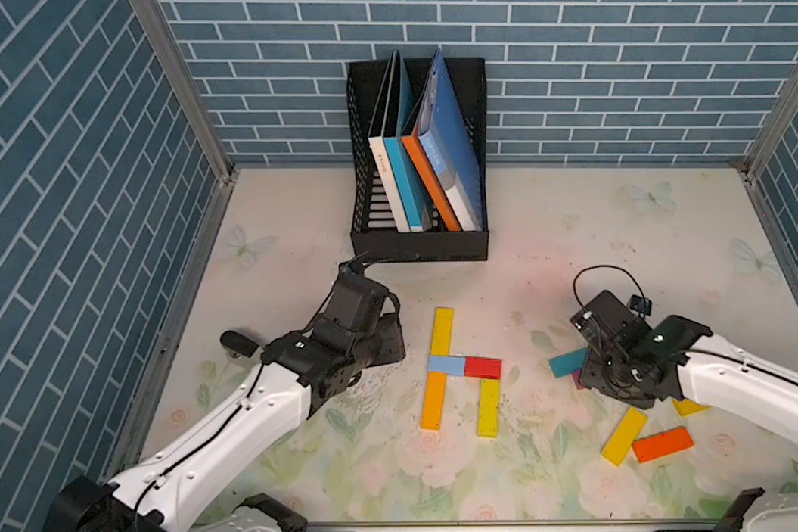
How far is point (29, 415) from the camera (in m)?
0.716
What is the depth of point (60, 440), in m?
0.774
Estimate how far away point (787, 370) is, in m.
0.529
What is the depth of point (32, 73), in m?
0.723
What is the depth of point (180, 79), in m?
1.069
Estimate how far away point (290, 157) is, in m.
1.267
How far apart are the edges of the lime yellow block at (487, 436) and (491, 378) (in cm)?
9.0
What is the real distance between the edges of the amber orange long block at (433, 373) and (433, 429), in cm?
8.6
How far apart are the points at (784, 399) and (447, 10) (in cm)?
78.7
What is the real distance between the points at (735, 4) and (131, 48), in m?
1.050
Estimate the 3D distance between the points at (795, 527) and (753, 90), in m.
0.837
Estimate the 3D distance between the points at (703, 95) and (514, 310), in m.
0.590
